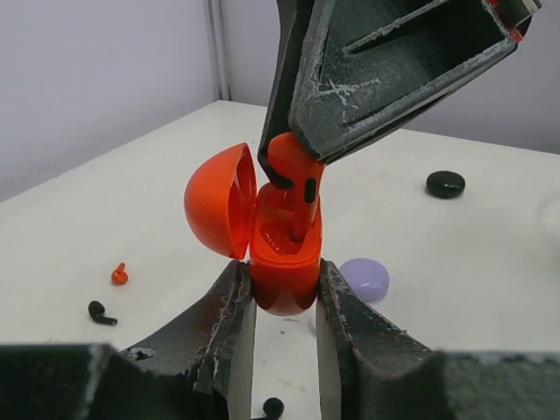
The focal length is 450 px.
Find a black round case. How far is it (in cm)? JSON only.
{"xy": [445, 185], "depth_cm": 56.5}
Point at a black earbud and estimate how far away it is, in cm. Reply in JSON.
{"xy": [100, 313], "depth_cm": 41.1}
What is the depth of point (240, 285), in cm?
11.8
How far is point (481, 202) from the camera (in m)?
0.56
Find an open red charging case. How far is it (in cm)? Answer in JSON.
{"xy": [284, 265], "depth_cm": 11.9}
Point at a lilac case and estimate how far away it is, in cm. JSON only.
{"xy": [364, 277], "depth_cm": 41.6}
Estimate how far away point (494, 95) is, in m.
0.71
